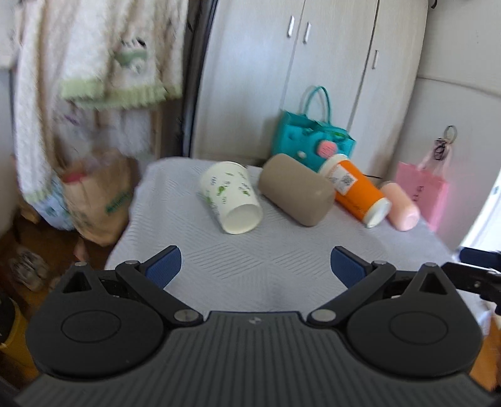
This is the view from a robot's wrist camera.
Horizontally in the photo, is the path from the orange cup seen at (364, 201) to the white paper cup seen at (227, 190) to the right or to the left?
Left
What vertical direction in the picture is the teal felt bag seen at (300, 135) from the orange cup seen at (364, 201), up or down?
Up
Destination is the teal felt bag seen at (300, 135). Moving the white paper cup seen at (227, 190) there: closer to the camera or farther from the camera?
Farther
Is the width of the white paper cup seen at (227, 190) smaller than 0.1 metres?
Yes
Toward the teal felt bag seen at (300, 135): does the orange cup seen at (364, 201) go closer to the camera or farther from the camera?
Farther
